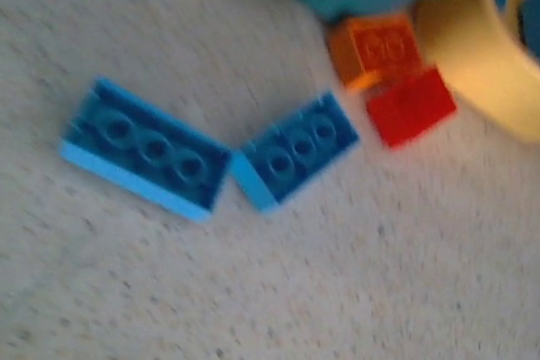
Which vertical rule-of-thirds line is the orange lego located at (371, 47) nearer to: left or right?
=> right
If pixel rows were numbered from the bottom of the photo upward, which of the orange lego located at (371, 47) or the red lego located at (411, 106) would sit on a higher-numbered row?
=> the orange lego
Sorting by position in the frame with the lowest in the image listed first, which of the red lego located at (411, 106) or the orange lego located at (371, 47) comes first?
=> the red lego
